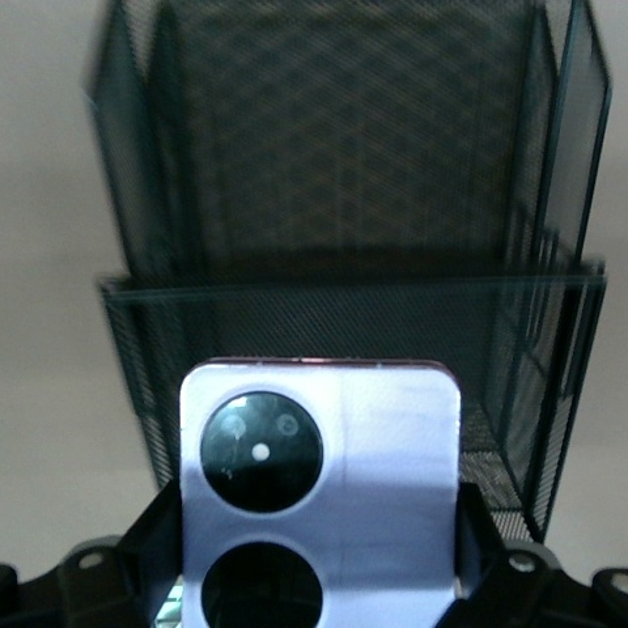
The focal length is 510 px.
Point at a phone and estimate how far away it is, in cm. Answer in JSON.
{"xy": [321, 463], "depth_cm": 13.4}
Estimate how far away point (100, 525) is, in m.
0.518
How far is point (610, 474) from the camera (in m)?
0.525
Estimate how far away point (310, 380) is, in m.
0.134
